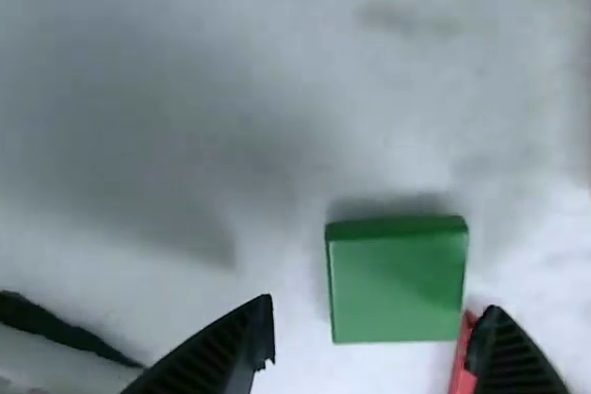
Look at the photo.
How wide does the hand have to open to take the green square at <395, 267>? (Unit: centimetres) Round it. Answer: 4 cm
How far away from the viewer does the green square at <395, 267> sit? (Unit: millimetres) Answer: 131 mm
